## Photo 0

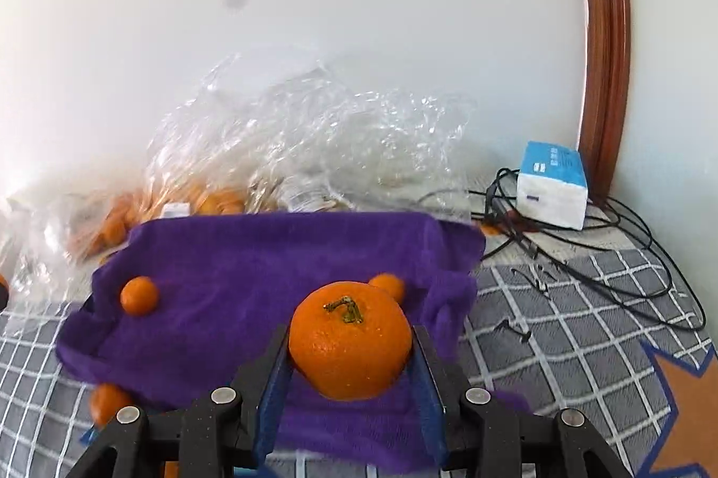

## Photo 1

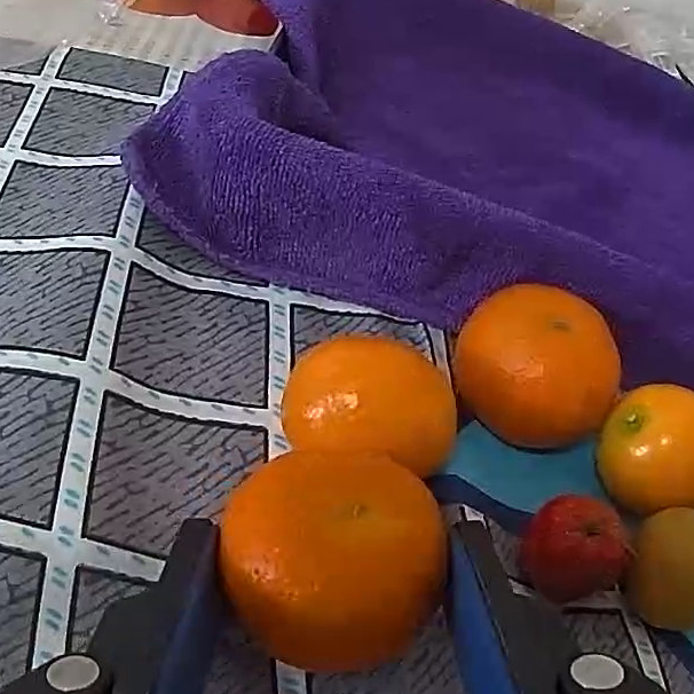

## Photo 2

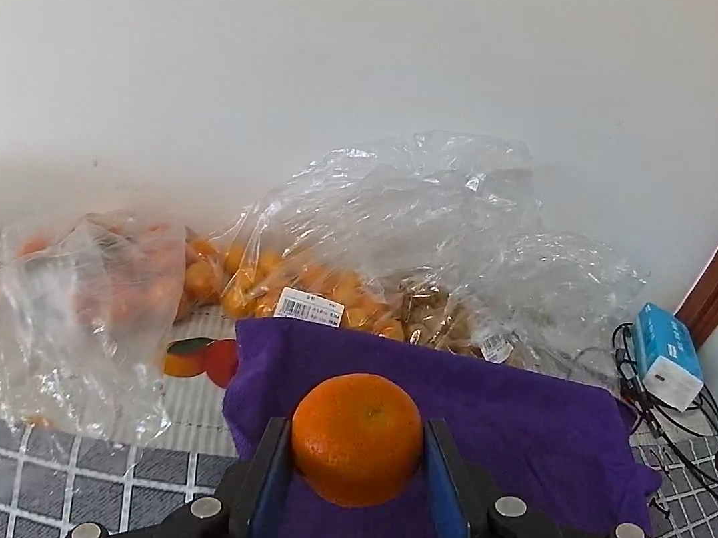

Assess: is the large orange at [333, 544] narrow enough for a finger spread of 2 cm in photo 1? No
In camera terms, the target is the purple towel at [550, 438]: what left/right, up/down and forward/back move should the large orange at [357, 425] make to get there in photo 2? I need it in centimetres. Right: 17.6 cm, down: 7.7 cm, forward: 23.0 cm
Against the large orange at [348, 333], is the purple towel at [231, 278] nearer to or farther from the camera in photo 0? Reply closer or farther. Farther
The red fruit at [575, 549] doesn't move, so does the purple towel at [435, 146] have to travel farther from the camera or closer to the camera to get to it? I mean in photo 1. Closer
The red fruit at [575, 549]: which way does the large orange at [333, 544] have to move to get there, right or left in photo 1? Right
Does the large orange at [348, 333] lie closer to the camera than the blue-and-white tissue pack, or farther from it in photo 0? Closer
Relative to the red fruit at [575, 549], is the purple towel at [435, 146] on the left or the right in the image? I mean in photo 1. Left
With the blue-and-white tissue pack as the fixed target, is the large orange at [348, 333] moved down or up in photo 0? Up
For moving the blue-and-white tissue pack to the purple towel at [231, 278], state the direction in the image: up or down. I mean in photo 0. Down
